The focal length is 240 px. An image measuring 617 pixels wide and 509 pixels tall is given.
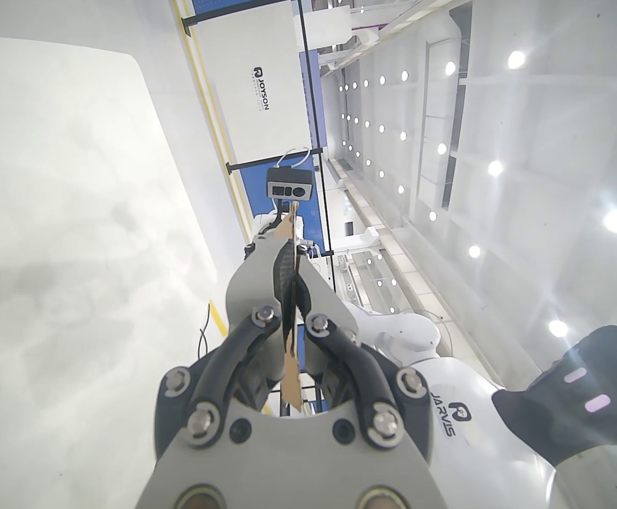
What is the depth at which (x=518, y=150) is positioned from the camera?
330.6cm

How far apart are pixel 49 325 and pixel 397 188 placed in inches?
267.92

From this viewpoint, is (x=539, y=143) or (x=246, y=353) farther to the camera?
(x=539, y=143)

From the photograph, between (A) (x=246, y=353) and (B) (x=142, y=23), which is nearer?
(A) (x=246, y=353)

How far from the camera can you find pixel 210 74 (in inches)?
98.19

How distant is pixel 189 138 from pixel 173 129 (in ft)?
0.767

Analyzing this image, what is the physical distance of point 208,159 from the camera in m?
2.453

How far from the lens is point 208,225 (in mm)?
2220

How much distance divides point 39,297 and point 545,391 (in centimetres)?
76.3

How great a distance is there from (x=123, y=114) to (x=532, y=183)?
4.420 m

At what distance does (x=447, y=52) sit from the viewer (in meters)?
4.081

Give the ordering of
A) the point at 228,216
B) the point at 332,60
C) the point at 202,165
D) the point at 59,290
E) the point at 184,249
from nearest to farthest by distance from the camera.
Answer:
the point at 59,290
the point at 184,249
the point at 202,165
the point at 228,216
the point at 332,60

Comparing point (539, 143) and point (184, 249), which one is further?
point (539, 143)

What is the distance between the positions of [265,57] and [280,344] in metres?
3.146

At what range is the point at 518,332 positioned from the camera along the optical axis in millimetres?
3817

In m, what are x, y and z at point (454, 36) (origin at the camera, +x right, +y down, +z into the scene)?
(2.405, -3.575, 3.878)

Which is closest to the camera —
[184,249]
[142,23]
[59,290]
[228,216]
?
[59,290]

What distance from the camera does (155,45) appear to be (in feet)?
5.559

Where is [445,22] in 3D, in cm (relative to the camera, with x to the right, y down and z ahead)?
(230.6, -389.4, 393.7)

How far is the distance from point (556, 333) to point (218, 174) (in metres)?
4.889

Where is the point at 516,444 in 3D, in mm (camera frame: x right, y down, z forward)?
(327, 296, 354)

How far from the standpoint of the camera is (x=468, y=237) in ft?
14.970

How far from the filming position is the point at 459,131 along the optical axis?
433.0cm
